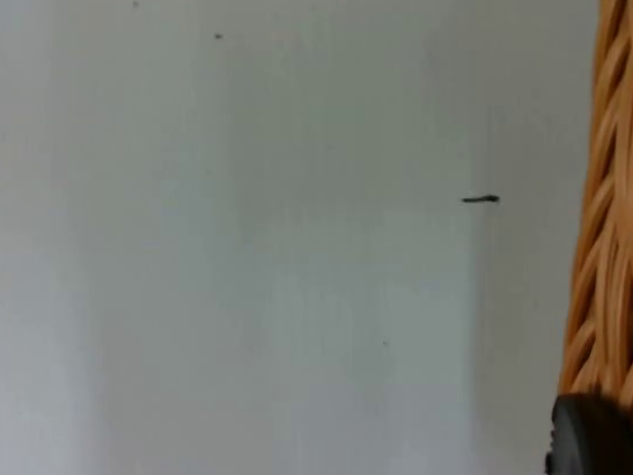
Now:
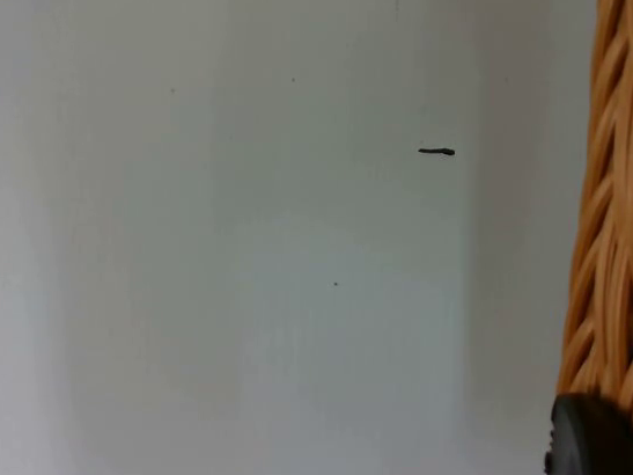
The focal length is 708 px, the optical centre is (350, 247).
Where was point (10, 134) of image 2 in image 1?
[53, 230]
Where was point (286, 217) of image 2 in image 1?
[331, 282]
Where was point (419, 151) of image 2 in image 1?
[462, 201]
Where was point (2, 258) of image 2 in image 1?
[53, 353]
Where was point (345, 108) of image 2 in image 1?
[383, 166]
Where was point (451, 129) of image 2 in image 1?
[494, 175]
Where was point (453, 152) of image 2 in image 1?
[497, 198]
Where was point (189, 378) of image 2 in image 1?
[246, 454]
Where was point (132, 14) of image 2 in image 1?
[163, 99]
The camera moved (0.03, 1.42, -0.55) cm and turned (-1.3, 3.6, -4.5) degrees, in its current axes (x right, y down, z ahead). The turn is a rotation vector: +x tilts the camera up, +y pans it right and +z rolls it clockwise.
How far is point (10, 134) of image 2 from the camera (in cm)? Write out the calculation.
In image 1: (53, 230)
Lens distortion: small
Without the rotation = (53, 230) rotated by (1.3, -3.6, 4.5) degrees = (2, 187)
Shift in y = 187 - 134 = 53 px
Pixels from centre = 187 - 247 = -60 px
Depth = (focal length * move down - pixels from centre * move ahead) / shift = (708 * 1.42 - (-60) * (-0.55)) / 53 = (1005.36 - 33) / 53 = 972.36 / 53 = 18.3 cm
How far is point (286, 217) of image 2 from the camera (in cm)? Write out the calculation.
In image 1: (331, 282)
Lens distortion: small
Without the rotation = (331, 282) rotated by (1.3, -3.6, 4.5) degrees = (284, 263)
Shift in y = 263 - 217 = 46 px
Pixels from centre = 263 - 247 = 16 px
Depth = (focal length * move down - pixels from centre * move ahead) / shift = (708 * 1.42 - 16 * (-0.55)) / 46 = (1005.36 - (-8.8)) / 46 = 1014.16 / 46 = 22.0 cm
